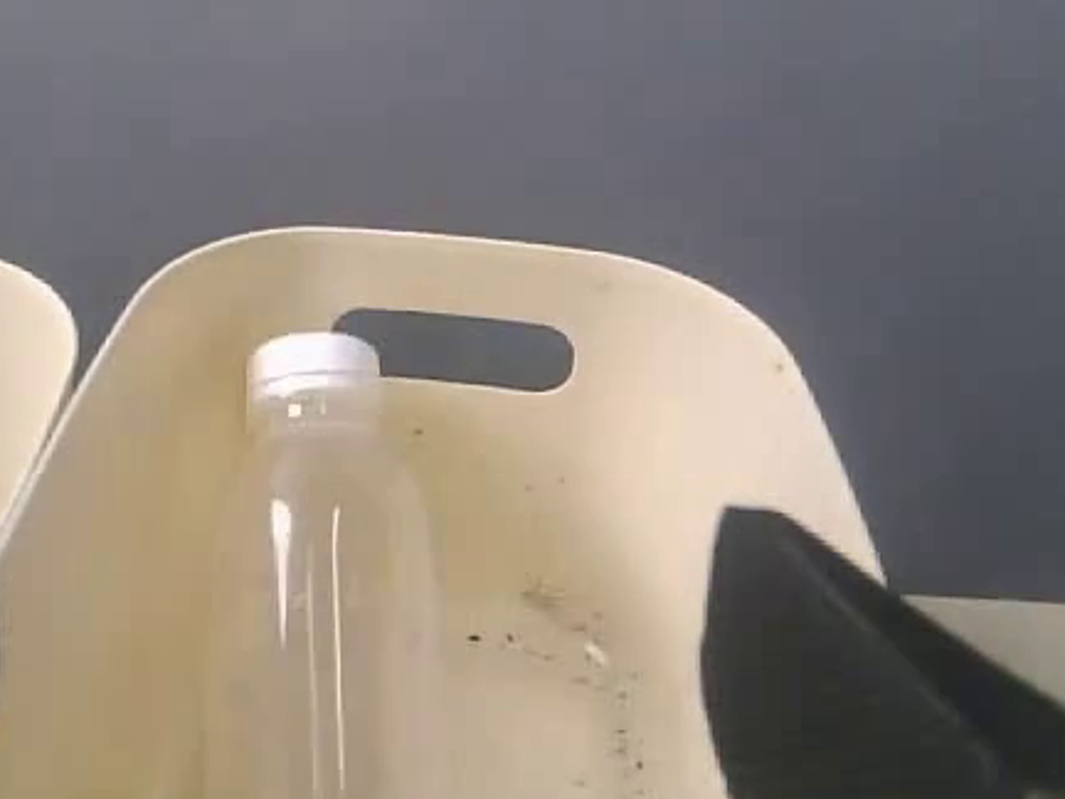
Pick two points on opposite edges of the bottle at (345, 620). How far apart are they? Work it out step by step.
Physical span ≈ 7.6 cm
Endpoints: (213, 620), (437, 620)
Span in the image = 437 − 213 = 224 px
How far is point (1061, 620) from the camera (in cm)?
43.5
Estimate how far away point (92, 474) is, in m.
0.29
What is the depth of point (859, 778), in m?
0.08
